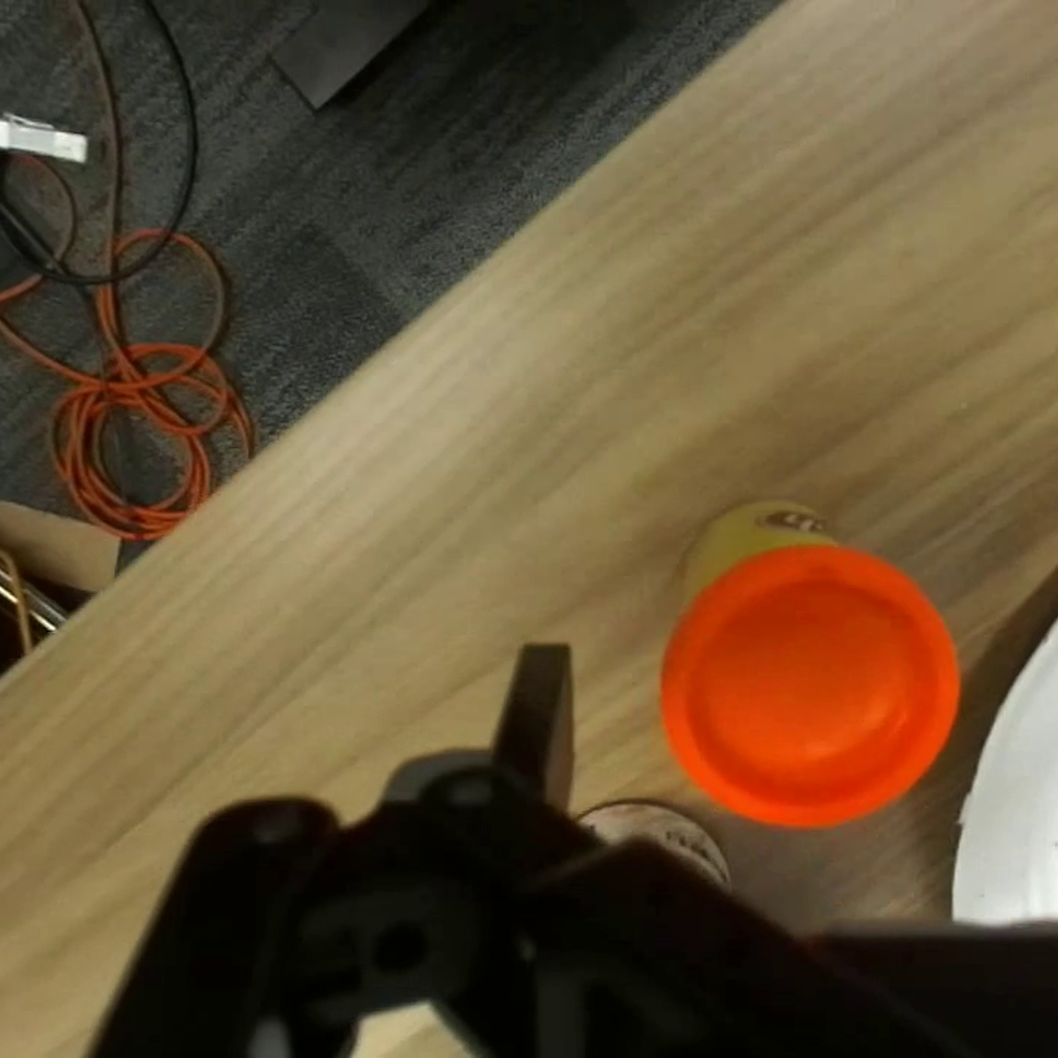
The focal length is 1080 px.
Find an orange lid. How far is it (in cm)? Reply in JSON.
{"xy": [808, 666], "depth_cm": 18.3}
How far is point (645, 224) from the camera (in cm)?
20.9
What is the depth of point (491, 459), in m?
0.22
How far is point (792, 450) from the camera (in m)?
0.23
